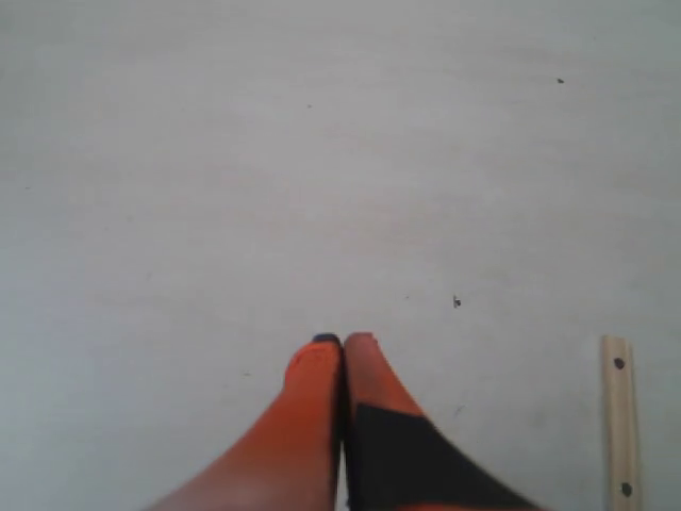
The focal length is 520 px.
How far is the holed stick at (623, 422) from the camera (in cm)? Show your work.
Actual span ≈ 2.2 cm
Endpoints: (605, 424), (637, 422)
Span in pixels = √((637 - 605)² + (424 - 422)²) = 32 px
Depth = focal length × actual span / span in pixels = 520 × 2.2 / 32 = 35.8 cm
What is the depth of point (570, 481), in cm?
31.5
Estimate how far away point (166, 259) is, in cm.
32.8
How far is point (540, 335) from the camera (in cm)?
35.2
